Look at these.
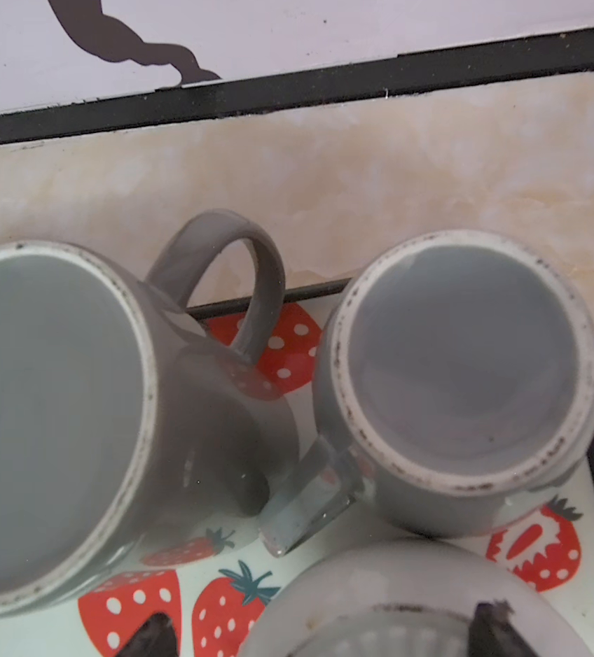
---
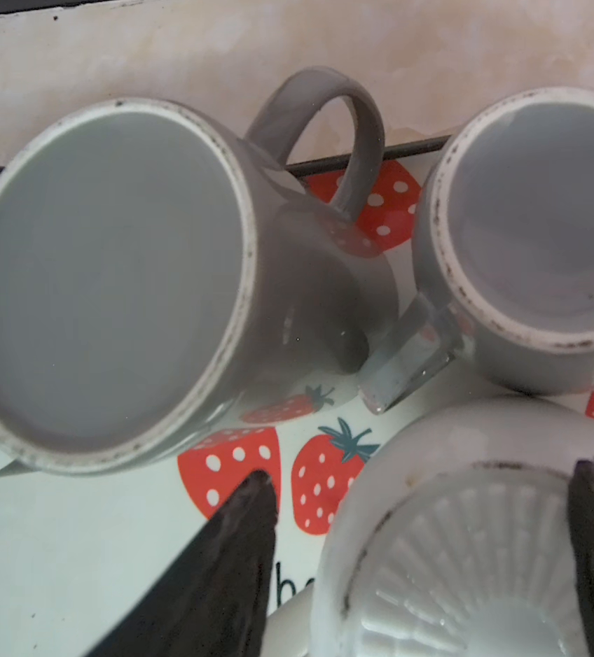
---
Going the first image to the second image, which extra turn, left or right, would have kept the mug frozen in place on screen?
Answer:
Right.
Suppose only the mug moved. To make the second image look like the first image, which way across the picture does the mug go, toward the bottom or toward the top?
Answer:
Toward the bottom.
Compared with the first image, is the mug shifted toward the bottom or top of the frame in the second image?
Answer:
Top.
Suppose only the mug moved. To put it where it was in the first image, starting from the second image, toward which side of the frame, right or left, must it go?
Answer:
Left.
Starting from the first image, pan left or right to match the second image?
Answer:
Left.
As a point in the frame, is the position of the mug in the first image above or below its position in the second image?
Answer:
Below.
